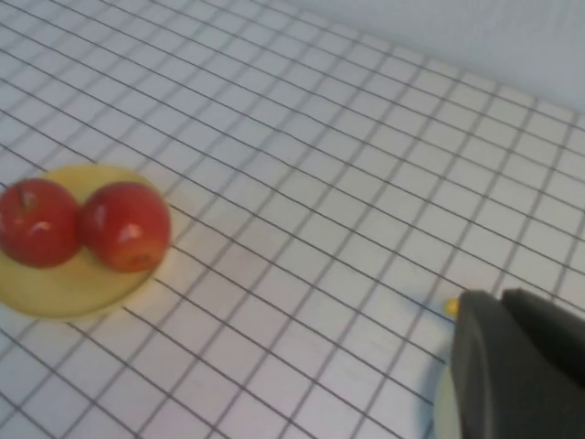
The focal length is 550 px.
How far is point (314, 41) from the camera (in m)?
0.818
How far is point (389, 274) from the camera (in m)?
0.566
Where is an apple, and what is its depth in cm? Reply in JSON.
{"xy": [39, 210], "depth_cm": 51.5}
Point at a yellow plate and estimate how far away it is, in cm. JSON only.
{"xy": [78, 288], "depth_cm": 55.3}
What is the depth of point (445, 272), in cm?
56.9
